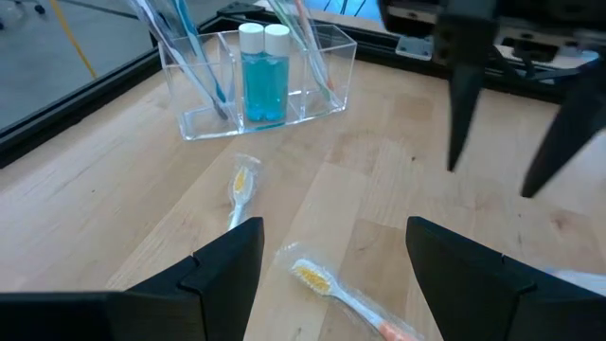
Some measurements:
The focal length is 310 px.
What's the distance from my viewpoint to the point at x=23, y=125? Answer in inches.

Around 11.1 in

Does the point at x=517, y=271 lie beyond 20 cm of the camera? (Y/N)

N

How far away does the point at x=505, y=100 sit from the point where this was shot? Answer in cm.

Around 39.8 cm

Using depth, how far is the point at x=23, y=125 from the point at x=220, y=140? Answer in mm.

Around 178 mm

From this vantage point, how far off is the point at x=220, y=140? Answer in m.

Around 0.308 m

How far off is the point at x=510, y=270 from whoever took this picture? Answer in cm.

Around 6.7 cm

